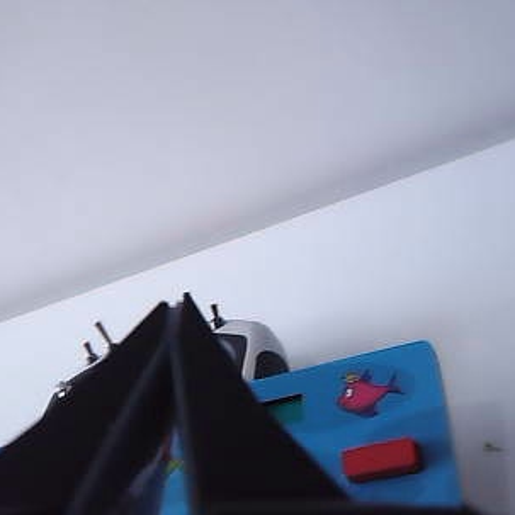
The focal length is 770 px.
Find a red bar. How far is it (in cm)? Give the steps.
Position in the image: (381, 459)
Edge pixels: (342, 467), (421, 453)
Size in the image = sqrt((421 - 342)**2 + (467 - 453)**2) = 80 px
Real size ~ 3.4 cm
Distance from the camera = focal length * real size / size in the image = 770 * 3.4 / 80 = 32.7 cm
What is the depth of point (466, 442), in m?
0.390
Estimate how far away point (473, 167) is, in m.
0.604
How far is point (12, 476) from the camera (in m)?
0.081
